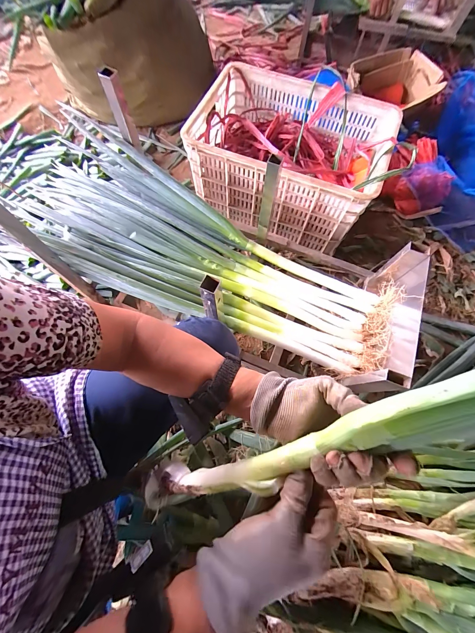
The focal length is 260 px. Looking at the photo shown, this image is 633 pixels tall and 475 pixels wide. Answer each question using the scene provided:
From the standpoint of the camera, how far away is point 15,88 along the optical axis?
1106 millimetres

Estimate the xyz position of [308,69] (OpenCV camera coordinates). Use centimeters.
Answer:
(30.5, -105.8, 110.4)

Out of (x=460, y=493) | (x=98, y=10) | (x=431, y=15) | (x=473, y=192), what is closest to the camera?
(x=460, y=493)

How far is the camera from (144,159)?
0.558 meters

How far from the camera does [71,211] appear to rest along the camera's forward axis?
2.062ft

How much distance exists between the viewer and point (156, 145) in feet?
3.275

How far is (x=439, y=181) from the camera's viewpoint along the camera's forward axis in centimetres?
87.0

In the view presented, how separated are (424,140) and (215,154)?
867 mm

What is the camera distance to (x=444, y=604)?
464 millimetres

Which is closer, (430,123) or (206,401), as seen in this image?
(206,401)

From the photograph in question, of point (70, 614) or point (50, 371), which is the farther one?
point (70, 614)

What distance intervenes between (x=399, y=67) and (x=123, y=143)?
115.1 centimetres

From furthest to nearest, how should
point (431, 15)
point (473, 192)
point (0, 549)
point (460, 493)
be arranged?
point (431, 15) > point (473, 192) > point (460, 493) > point (0, 549)

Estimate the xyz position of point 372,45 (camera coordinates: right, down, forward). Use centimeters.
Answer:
(58.2, -116.8, 111.1)

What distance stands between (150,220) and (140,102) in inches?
24.84

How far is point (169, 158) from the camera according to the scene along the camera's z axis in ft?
3.314

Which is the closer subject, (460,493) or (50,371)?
(50,371)

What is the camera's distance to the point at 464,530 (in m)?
0.479

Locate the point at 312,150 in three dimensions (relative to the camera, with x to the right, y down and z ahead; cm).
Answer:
(22.3, -49.3, 76.9)

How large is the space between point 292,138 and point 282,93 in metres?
0.120

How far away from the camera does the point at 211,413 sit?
307 millimetres

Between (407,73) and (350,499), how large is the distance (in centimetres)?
148.1

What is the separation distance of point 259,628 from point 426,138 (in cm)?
156.2
